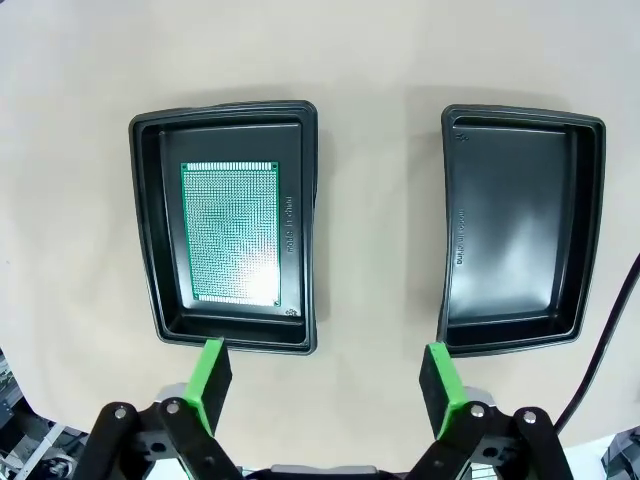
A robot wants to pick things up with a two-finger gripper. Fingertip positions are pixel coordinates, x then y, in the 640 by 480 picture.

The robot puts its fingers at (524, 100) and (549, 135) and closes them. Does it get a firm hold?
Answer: No

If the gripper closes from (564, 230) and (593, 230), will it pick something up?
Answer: Yes

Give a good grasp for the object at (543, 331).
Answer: [[421, 283], [458, 273]]

